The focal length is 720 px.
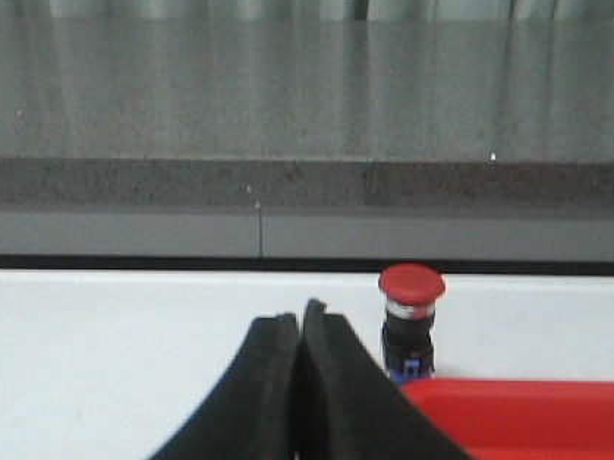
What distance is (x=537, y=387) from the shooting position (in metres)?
0.405

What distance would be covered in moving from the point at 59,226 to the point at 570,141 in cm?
41.6

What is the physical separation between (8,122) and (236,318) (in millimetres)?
285

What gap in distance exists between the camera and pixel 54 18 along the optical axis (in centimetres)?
111.5

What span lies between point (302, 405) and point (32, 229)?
0.518m

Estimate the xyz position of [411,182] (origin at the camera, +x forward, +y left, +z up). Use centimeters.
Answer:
(54.7, -7.9, 3.6)

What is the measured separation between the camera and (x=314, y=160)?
0.543 meters

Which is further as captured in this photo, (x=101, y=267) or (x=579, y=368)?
(x=101, y=267)

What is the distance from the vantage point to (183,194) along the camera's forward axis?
55.7 cm

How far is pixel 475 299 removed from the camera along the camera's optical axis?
550 millimetres

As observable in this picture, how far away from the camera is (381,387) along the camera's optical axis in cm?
9.5

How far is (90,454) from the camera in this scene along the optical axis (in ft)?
1.316

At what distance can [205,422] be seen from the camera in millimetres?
86

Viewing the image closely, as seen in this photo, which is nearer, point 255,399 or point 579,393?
point 255,399

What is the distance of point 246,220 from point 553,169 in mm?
238

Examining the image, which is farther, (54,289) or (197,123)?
(197,123)

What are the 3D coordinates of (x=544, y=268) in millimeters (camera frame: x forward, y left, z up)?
(589, -192, -31)

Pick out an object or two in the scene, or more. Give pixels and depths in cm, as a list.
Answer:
- red button [412,318]: 41.6 cm
